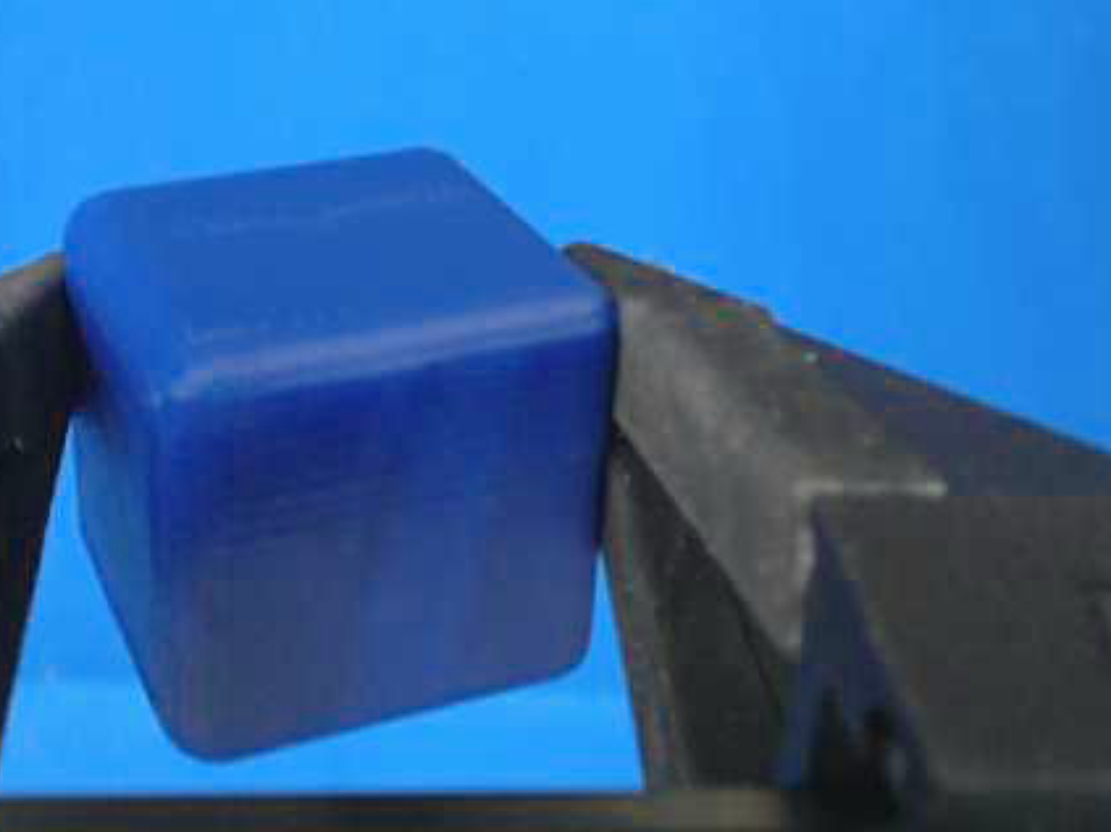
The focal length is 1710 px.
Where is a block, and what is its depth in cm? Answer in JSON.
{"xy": [334, 447], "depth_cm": 12.5}
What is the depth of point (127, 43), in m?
0.39
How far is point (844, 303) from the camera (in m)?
0.37
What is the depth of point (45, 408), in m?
0.15
